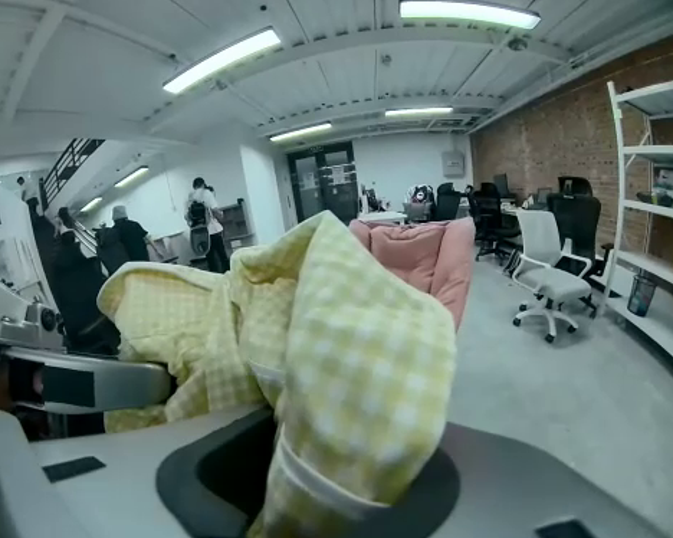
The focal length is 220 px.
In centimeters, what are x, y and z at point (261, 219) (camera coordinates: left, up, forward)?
(148.6, 101.2, 416.1)

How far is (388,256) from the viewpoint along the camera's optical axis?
3.545 ft

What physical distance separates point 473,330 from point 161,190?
588.8cm

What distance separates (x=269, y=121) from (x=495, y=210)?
4.46 meters

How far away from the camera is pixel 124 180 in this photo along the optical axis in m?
3.35

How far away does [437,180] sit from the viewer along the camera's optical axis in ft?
16.81

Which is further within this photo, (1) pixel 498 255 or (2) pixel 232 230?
(2) pixel 232 230

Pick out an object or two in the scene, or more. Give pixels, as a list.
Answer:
- cloth (344,387)

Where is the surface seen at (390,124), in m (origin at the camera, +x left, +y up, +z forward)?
(-1.348, 3.500, 4.824)

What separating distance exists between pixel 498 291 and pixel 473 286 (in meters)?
0.28

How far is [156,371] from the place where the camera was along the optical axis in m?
0.10

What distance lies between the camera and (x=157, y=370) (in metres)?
0.10

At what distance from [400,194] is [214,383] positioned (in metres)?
5.80

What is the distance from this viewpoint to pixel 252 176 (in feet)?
12.99

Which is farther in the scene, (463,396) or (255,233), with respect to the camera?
(255,233)

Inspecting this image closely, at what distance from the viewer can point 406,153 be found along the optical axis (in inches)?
199.28

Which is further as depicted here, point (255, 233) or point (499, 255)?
point (255, 233)

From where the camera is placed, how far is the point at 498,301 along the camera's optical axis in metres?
1.95
